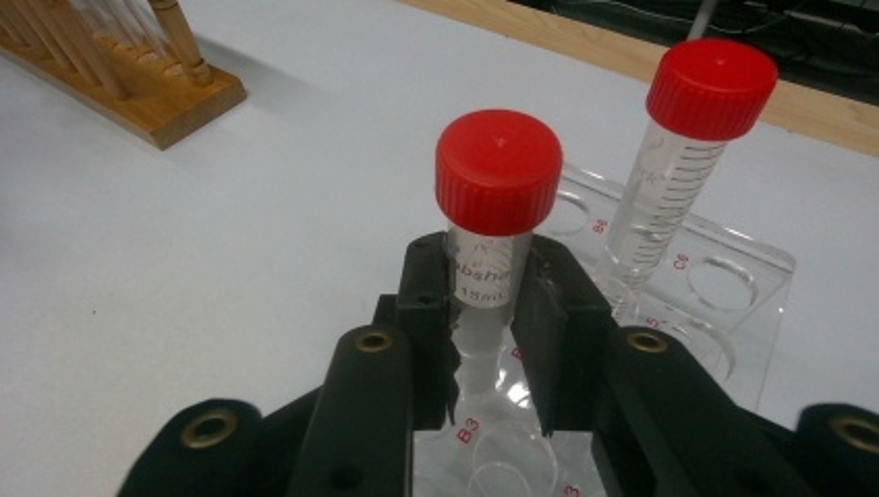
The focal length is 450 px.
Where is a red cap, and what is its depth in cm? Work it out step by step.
Pixel: (498, 150)
Endpoints: (498, 110), (498, 235)
Apparent size = 235 - 110 = 125 px
Actual size: about 1.9 cm
Depth = focal length * actual size / apparent size = 450 * 1.9 / 125 = 6.8 cm
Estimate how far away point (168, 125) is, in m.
0.27
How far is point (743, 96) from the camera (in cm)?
8.1
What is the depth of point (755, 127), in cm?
27.5
